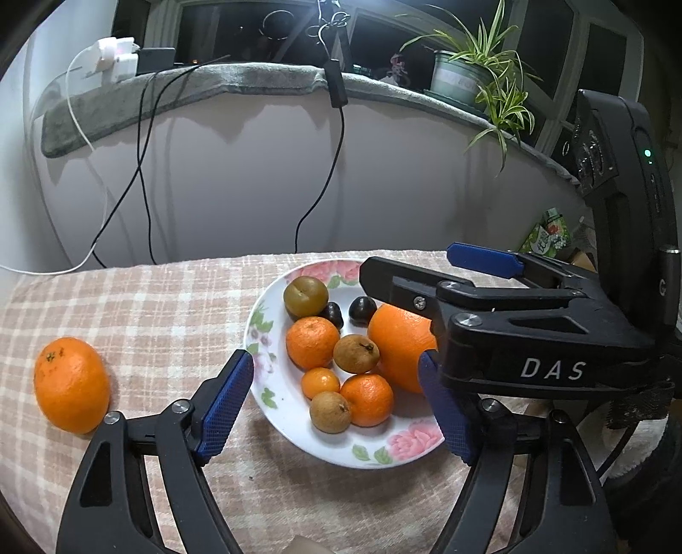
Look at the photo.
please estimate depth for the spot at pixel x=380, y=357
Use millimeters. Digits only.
175
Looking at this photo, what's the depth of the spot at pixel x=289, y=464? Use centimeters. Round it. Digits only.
14
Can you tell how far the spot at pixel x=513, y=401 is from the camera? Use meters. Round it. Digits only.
0.20
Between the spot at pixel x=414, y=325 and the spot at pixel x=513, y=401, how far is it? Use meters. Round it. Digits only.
0.16
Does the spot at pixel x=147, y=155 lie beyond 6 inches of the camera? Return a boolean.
true
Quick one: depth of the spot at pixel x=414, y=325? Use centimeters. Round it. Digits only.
17
